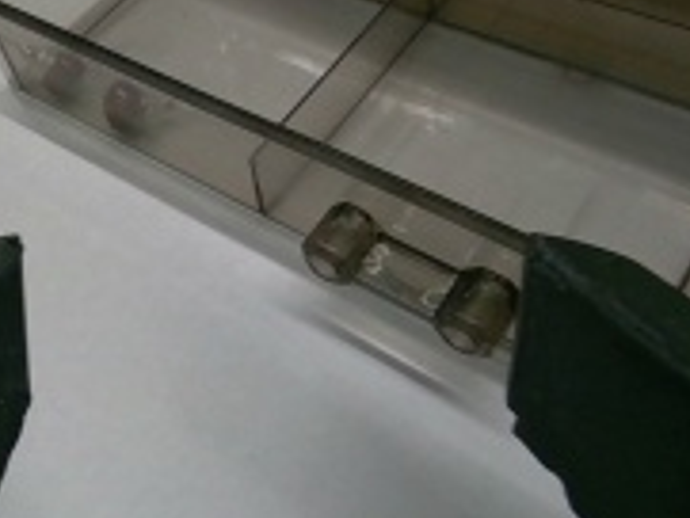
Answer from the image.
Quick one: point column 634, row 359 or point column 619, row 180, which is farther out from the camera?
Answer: point column 619, row 180
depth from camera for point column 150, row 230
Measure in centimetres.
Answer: 16.4
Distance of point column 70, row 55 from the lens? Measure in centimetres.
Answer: 16.0
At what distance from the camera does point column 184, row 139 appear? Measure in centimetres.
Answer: 15.9
